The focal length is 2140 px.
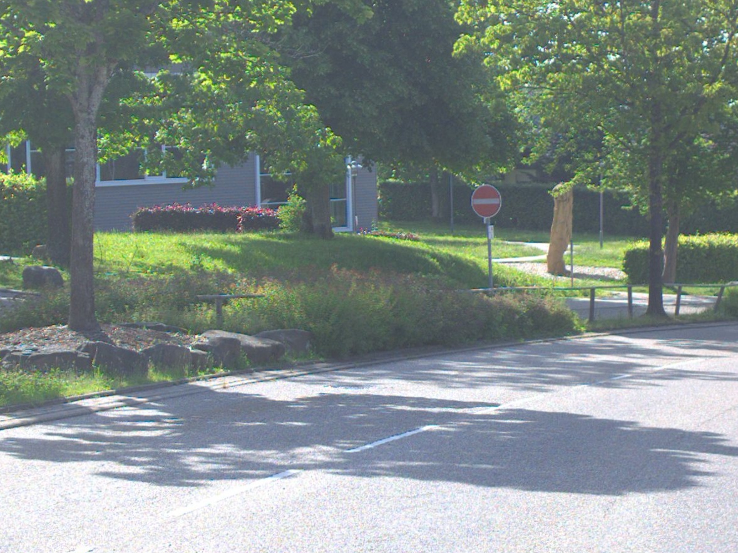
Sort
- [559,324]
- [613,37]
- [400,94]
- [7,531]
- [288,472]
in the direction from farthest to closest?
[400,94] > [613,37] > [559,324] > [288,472] > [7,531]

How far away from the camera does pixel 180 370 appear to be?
2513 centimetres

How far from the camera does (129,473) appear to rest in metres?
15.8

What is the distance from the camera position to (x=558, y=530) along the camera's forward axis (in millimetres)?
12894

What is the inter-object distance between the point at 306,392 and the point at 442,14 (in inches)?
1378

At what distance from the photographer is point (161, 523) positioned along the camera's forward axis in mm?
12898

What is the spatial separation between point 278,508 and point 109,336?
41.1 ft

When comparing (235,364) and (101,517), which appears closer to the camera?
(101,517)

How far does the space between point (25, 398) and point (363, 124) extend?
34689mm

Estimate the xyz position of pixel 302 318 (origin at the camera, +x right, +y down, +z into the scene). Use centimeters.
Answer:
(-93, 60, 3022)

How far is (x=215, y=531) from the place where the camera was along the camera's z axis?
12.5m

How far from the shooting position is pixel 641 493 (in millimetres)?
14970

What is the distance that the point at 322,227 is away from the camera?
61233 millimetres

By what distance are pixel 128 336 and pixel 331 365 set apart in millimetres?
3755

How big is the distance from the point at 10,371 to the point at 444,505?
1128cm

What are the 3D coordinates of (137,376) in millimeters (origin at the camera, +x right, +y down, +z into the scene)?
(-2667, 1153, 24691)

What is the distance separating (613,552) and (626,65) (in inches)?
1289

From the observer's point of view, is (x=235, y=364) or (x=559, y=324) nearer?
(x=235, y=364)

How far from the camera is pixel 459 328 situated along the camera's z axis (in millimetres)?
33829

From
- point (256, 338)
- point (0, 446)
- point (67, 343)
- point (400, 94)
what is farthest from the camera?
point (400, 94)

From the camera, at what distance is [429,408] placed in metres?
22.8

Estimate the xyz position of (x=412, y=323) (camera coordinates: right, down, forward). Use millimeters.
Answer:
(645, 696, 32048)
